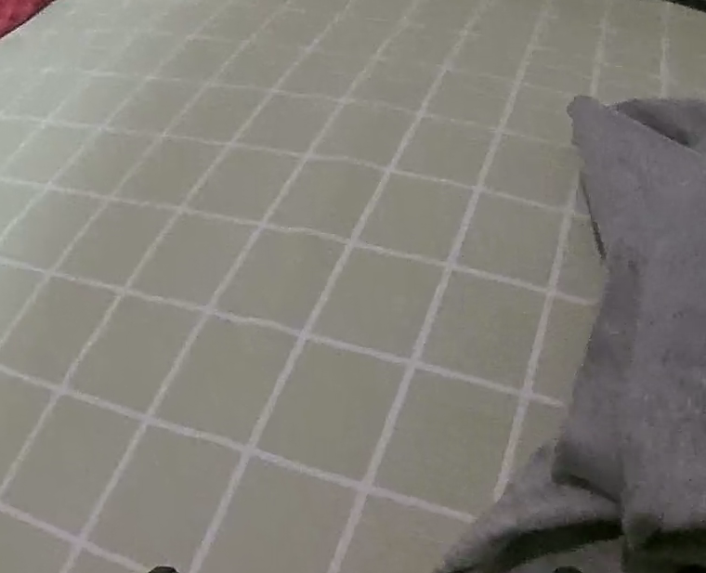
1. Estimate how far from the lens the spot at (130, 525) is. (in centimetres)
19.2cm
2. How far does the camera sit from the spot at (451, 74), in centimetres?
35.1cm
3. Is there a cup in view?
No, there is no cup in view.
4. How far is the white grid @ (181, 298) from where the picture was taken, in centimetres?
25.3cm
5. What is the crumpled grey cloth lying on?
The grey cloth is lying on the surface with the checked pattern.
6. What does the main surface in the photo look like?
It is a greenish-beige fabric-like surface with a pattern of crossing white lines.
